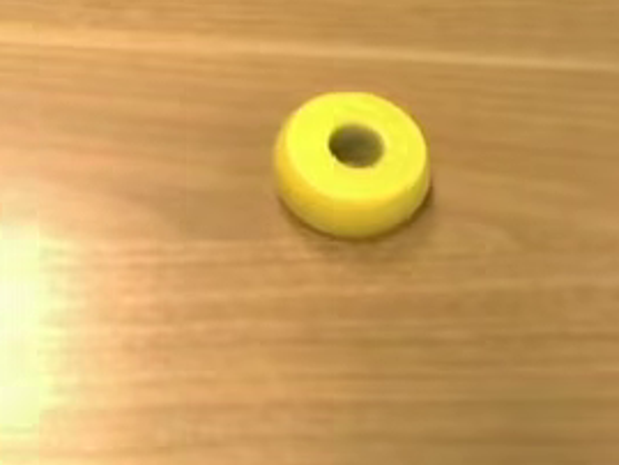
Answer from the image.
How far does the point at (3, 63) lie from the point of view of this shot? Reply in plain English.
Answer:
In this image, the depth of the point at (3, 63) is roughly 30.4 centimetres.
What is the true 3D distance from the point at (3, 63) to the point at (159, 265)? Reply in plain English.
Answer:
Going straight from the point at (3, 63) to the point at (159, 265) covers 10.0 centimetres.
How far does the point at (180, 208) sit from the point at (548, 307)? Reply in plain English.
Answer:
Straight-line distance, the point at (548, 307) to the point at (180, 208): 11.4 centimetres.
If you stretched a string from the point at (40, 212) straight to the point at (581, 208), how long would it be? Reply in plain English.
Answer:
The actual distance between the point at (40, 212) and the point at (581, 208) is close to 17.1 centimetres.
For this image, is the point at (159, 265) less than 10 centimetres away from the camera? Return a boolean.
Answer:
false
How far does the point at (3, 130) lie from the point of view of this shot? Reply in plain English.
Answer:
The distance from the camera to the point at (3, 130) is 28.7 centimetres.
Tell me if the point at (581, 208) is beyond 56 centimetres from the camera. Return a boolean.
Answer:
false
